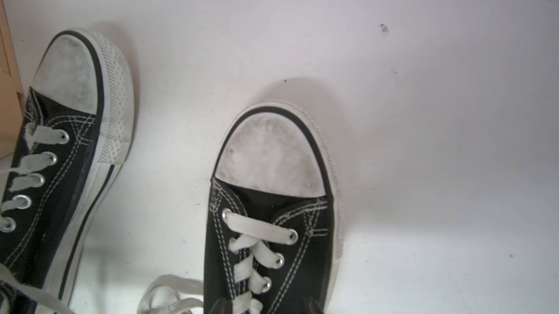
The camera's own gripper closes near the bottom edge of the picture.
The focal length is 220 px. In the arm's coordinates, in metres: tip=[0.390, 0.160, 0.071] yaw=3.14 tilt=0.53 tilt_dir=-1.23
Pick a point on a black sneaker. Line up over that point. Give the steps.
Black sneaker: pixel (274, 233)
Going straight down, the gripper lands at: (271, 288)
Offset right in the image ≈ 0.002 m
Offset up in the image ≈ 0.028 m
Image right, in the arm's axes = (cos(yaw), sin(yaw)) = (cos(3.14), sin(3.14)) = (-1.000, 0.002)
Image up, in the arm's axes = (-sin(yaw), cos(yaw)) = (-0.002, -1.000)
Move = offset right * image right + offset up * image up = 0.002 * (-1.000, 0.002) + 0.028 * (-0.002, -1.000) = (-0.002, -0.028) m
New position = tip + move = (0.390, 0.160) + (-0.002, -0.028) = (0.388, 0.132) m
Length of the move = sqrt((-0.002)^2 + (-0.028)^2) = 0.028 m
Lined up before the move (within 0.02 m)? 0.028 >= 0.02, so no
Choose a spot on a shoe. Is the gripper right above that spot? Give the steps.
Shoe: pixel (73, 144)
Going straight down, the gripper lands at: (271, 288)
Offset right in the image ≈ -0.146 m
Offset up in the image ≈ 0.081 m
Image right, in the arm's axes = (cos(yaw), sin(yaw)) = (cos(3.14), sin(3.14)) = (-1.000, 0.002)
Image up, in the arm's axes = (-sin(yaw), cos(yaw)) = (-0.002, -1.000)
Move = offset right * image right + offset up * image up = -0.146 * (-1.000, 0.002) + 0.081 * (-0.002, -1.000) = (0.146, -0.081) m
New position = tip + move = (0.390, 0.160) + (0.146, -0.081) = (0.536, 0.079) m
Length of the move = sqrt(0.146^2 + (-0.081)^2) = 0.167 m
Lined up (within 0.02 m)? 0.167 >= 0.02, so no
